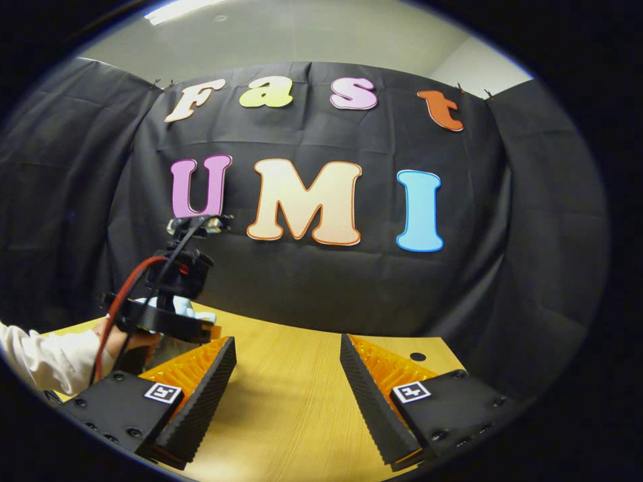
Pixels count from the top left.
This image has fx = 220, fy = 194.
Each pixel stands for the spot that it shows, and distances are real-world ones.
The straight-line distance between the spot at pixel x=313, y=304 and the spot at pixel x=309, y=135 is 27.5 inches.
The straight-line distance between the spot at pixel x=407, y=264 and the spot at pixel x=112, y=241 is 49.3 inches.
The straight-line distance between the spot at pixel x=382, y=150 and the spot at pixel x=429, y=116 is 13.1 inches.
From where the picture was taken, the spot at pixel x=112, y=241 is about 25.8 inches away.
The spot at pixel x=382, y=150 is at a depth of 27.0 inches.
